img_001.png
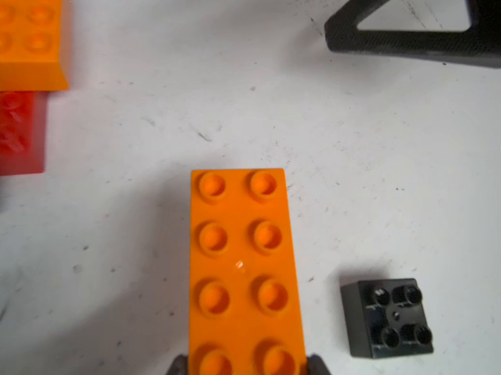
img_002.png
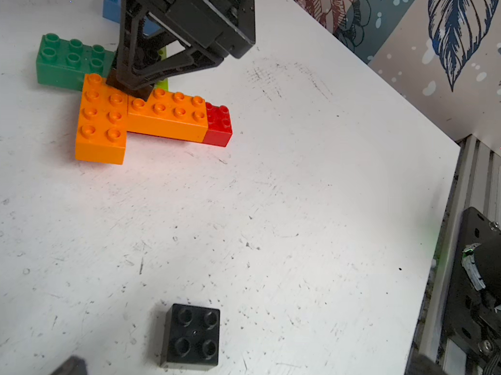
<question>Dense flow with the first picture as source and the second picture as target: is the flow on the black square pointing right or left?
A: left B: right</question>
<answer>A</answer>
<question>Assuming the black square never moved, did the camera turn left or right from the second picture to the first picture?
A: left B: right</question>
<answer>A</answer>
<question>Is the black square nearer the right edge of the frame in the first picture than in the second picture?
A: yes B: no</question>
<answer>A</answer>
